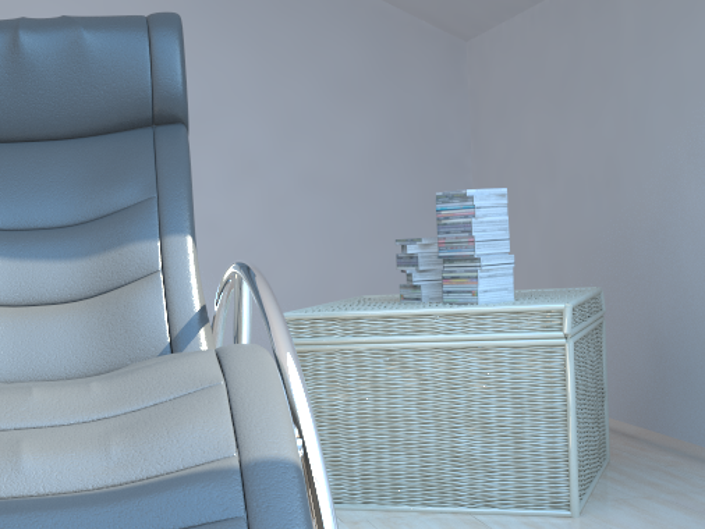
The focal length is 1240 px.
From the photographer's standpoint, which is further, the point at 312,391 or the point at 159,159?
the point at 312,391

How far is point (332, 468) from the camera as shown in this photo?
317 cm

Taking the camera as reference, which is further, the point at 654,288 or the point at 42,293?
the point at 654,288

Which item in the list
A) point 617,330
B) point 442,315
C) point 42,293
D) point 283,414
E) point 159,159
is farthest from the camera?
point 617,330

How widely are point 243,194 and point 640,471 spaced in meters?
2.34

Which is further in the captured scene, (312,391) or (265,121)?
(265,121)

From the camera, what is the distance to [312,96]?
17.5 feet

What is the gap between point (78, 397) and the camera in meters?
1.64

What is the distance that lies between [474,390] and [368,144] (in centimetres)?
249

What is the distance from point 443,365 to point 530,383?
21 cm

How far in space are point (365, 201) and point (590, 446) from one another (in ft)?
7.48

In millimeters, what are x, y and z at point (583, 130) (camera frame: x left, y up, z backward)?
(-774, 452, -4338)

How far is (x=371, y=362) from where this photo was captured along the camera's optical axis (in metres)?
3.13

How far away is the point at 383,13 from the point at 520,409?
2.79 m

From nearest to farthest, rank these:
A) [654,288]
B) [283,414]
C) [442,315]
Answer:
[283,414] < [442,315] < [654,288]

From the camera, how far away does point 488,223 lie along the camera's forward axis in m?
3.22

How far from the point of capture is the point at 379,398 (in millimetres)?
3124

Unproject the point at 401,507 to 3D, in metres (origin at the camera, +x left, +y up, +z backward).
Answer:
(-0.12, -0.61, -3.11)

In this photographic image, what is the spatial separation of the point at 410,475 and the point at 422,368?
0.90 feet

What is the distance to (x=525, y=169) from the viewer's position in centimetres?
487

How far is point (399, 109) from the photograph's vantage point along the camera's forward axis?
5.42 m

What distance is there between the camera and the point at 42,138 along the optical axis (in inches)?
109

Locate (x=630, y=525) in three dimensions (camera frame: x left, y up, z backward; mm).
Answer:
(-635, -601, -2891)
